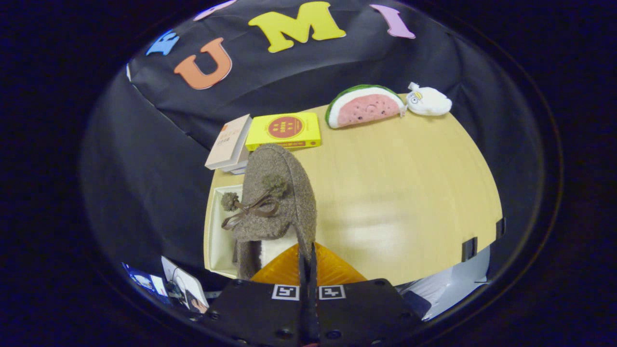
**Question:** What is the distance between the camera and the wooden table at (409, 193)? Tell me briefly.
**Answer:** From the viewpoint of this photo, the wooden table at (409, 193) is 371 mm away.

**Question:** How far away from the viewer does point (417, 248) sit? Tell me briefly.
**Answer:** Point (417, 248) sits 279 mm from the camera.

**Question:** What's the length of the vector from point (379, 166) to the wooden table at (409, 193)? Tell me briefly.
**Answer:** A string stretched from point (379, 166) to the wooden table at (409, 193) would measure 133 mm.

